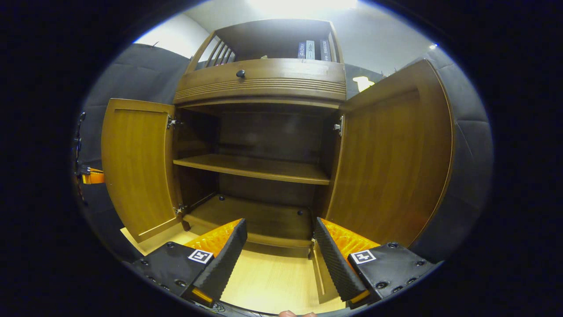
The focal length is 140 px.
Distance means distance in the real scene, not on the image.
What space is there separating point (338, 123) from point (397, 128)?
0.176 metres

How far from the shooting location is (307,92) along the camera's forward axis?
0.272 m

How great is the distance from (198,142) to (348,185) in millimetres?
514

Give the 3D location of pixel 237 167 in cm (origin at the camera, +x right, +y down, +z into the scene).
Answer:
(-11.6, 1.8, 34.9)

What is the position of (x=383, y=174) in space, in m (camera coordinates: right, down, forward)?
(0.126, 0.017, 0.142)

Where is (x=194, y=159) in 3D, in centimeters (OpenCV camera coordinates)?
(-29.0, -0.9, 39.9)

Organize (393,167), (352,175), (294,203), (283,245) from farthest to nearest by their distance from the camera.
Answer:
(294,203)
(283,245)
(352,175)
(393,167)

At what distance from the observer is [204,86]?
11.19 inches

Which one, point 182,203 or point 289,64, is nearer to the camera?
point 289,64

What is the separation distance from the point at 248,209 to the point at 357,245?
502 mm

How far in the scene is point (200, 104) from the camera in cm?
30.4

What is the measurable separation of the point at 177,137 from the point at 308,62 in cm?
44.7

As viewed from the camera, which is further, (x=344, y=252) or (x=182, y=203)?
(x=182, y=203)

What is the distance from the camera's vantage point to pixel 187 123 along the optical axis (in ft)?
1.256

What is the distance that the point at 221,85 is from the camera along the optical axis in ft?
0.922

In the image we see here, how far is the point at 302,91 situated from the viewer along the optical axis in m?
0.273

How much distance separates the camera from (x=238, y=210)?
50.7cm

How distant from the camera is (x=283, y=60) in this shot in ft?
0.862

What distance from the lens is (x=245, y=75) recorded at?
10.81 inches

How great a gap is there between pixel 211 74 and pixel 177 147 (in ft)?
0.895

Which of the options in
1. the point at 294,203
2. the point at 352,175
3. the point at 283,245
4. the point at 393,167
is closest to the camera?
the point at 393,167

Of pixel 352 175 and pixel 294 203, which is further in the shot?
pixel 294 203

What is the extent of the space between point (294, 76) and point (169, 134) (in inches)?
15.19
